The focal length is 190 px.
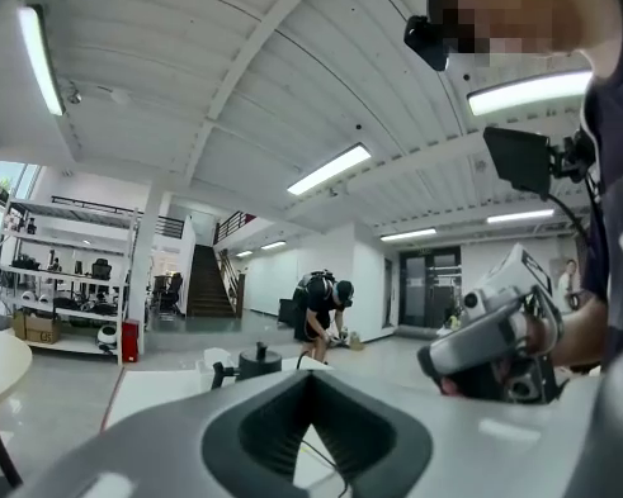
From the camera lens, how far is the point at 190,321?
11.830 ft

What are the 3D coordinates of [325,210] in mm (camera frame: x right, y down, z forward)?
(290, -795, 3982)

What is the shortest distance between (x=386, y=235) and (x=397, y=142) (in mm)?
2356

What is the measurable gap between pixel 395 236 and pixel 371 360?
2550 mm

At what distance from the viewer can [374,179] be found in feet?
8.443

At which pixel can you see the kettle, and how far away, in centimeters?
(260, 359), 38.0 centimeters

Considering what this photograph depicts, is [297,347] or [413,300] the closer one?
[297,347]

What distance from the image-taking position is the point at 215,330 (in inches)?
125.72

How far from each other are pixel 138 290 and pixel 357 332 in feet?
13.527

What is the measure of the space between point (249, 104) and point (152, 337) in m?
3.415

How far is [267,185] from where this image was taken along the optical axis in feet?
10.613

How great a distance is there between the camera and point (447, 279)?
15.094ft

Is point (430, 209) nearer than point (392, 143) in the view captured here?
No

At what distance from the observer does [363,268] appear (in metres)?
4.291

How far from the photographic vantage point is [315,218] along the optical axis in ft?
14.311

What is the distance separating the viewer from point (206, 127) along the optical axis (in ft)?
5.707

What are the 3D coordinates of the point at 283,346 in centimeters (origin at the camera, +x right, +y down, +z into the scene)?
(-56.5, 197.9, 353.7)

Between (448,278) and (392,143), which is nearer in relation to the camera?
(392,143)
